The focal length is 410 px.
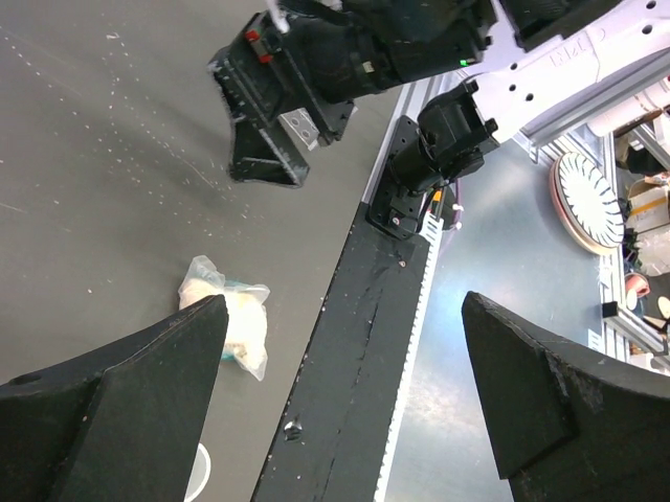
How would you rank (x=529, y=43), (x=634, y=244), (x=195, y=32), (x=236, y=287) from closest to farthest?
(x=529, y=43) → (x=236, y=287) → (x=195, y=32) → (x=634, y=244)

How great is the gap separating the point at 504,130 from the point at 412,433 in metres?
0.334

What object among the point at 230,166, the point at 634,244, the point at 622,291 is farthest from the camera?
the point at 634,244

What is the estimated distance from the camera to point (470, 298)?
14.2cm

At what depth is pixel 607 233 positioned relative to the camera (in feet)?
2.578

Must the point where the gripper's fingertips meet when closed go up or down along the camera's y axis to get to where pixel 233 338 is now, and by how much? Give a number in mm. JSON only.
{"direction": "down", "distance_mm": 52}

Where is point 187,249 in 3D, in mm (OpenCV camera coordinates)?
(-140, -2, 374)

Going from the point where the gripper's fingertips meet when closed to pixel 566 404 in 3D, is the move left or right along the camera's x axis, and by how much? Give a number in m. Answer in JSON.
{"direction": "right", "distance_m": 0.043}

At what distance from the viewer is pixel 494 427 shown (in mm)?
118

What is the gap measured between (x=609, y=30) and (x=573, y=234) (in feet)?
1.516

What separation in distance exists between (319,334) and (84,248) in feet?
0.733

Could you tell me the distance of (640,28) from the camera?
1.153 ft

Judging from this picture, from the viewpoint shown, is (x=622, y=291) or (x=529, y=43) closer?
(x=529, y=43)

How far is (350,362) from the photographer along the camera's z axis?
0.423 metres

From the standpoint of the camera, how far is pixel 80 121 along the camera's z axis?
0.358 metres

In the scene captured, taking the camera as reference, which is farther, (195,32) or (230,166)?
(195,32)

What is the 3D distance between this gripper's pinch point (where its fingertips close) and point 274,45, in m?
0.179

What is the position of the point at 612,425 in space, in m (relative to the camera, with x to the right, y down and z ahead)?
(0.044, 0.028, 0.065)

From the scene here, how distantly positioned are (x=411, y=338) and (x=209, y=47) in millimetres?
405

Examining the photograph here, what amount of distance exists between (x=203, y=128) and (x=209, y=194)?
0.075 m

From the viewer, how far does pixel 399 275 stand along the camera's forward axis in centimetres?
49.6

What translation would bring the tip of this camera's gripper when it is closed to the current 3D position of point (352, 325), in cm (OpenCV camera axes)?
(1.2, 6.0, 29.0)

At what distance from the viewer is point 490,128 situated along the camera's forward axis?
1.379 ft

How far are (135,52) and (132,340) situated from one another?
411mm

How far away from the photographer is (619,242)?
802mm

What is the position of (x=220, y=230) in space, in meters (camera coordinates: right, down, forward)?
(-0.117, -0.020, 0.397)
